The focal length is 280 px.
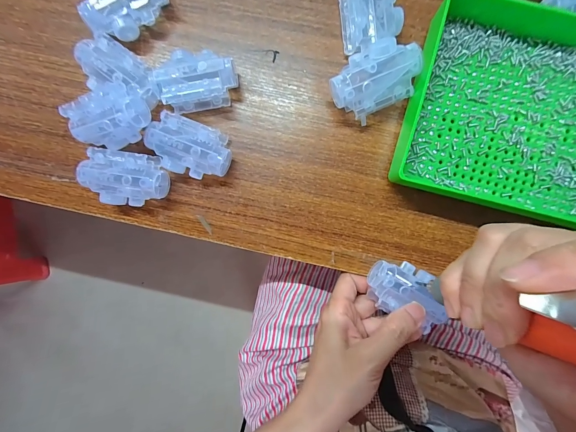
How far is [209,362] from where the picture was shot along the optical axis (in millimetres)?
916

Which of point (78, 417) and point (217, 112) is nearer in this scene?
point (217, 112)

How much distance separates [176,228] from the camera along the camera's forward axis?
25.2cm

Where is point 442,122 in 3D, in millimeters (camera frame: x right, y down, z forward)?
(131, -80, 233)

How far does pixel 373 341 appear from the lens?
0.21m

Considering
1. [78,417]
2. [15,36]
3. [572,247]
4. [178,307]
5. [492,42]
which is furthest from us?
[78,417]

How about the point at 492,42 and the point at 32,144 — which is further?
the point at 32,144

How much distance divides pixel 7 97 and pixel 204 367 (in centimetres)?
90.0

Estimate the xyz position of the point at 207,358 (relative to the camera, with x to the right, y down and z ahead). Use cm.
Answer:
(-27.0, 47.5, 91.6)

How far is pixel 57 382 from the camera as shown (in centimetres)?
102.3

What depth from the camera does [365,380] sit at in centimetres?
20.1

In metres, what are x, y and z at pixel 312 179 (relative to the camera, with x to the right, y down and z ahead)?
(0.022, -0.033, 0.249)

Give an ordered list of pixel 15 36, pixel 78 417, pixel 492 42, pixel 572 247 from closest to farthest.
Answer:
pixel 572 247
pixel 492 42
pixel 15 36
pixel 78 417

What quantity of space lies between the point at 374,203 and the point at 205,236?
15.7 centimetres

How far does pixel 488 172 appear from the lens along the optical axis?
9.12 inches

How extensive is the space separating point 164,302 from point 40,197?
715mm

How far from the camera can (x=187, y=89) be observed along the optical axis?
22.4 cm

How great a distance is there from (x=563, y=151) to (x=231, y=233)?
28.9 centimetres

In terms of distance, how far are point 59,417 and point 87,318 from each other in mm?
362

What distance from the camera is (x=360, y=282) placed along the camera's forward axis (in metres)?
0.25

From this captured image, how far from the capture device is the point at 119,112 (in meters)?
0.21

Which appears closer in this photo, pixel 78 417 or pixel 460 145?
pixel 460 145

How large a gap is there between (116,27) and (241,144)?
0.14 meters
